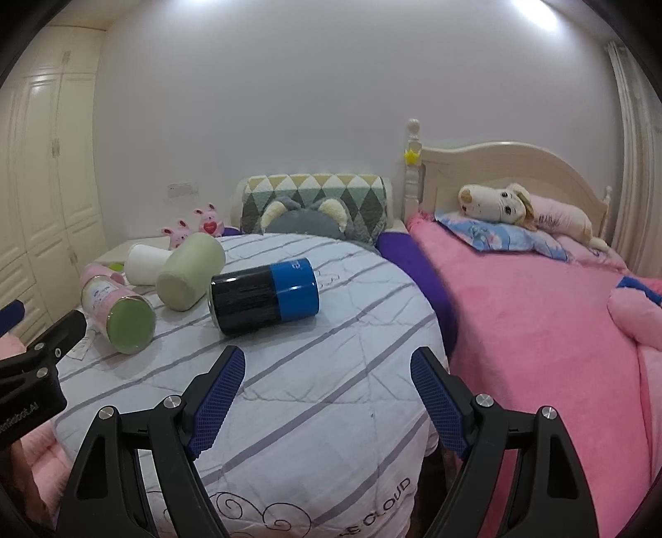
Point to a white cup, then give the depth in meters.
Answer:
(145,263), 0.320 meters

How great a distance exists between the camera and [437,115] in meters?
0.973

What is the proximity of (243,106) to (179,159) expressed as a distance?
494mm

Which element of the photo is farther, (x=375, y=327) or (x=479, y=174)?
(x=479, y=174)

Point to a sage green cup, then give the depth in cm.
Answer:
[190, 271], 28.9 cm

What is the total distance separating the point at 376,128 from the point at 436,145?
1.030 ft

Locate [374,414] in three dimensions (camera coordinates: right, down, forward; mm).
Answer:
(36, 97, 169)

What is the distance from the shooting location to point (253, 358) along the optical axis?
0.737 ft

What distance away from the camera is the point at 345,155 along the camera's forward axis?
1.134 m

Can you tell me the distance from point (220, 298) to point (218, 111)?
1.324 metres

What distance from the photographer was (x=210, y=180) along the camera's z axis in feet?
4.094

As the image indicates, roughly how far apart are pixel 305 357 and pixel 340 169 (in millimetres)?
1139

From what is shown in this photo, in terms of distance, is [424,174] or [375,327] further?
[424,174]

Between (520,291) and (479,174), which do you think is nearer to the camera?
(520,291)

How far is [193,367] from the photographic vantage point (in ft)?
0.694

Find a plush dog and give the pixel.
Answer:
(497, 205)

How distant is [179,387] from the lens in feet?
0.615

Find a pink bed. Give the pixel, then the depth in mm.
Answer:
(538,331), 442 mm

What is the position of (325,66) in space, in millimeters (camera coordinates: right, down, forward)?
(-5, -1054, 904)

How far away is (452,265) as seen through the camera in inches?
29.90

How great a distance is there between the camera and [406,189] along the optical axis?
46.06 inches
